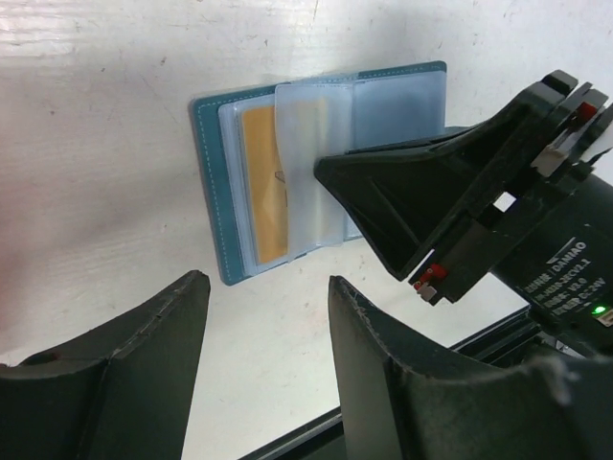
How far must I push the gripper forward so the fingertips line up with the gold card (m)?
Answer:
0.089 meters
